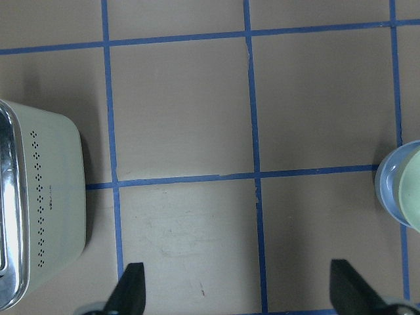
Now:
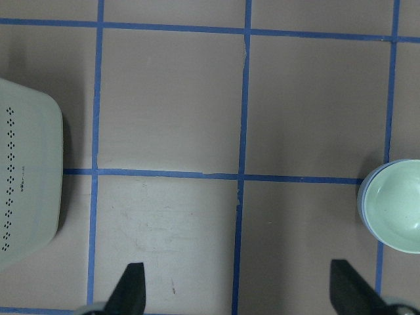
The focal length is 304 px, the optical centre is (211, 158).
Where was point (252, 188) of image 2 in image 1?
[269, 185]
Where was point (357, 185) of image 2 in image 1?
[373, 171]
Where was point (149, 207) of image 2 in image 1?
[171, 213]
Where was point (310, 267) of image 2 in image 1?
[334, 257]
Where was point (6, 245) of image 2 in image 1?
[42, 262]
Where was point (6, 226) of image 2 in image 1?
[40, 244]
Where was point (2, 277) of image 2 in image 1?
[37, 295]
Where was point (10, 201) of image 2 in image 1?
[42, 219]
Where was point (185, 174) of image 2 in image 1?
[202, 178]
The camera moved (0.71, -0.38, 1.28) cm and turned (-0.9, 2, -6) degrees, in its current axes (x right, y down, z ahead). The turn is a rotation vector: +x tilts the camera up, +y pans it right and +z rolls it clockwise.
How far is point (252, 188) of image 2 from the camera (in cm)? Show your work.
Match in image 1: (269, 185)
Lens distortion: small
Without the rotation = (269, 185) rotated by (0.9, -2, 6) degrees = (255, 185)
Shift in x = 255 - 252 = 3 px, too small to triangulate
Estimated depth ≈ 50.6 cm
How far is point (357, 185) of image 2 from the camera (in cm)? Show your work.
Match in image 1: (373, 171)
Lens distortion: small
Without the rotation = (373, 171) rotated by (0.9, -2, 6) degrees = (358, 182)
Shift in y = 182 - 185 = -3 px, too small to triangulate
Estimated depth ≈ 51.0 cm
